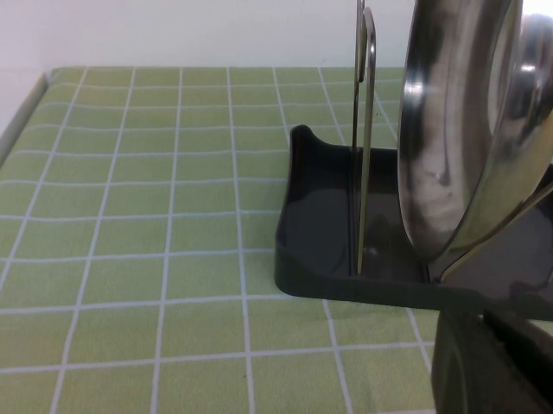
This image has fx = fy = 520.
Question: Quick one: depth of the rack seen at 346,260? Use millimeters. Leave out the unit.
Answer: 365

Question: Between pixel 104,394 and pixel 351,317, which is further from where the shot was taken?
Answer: pixel 351,317

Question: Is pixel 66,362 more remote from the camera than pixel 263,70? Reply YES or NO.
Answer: NO.

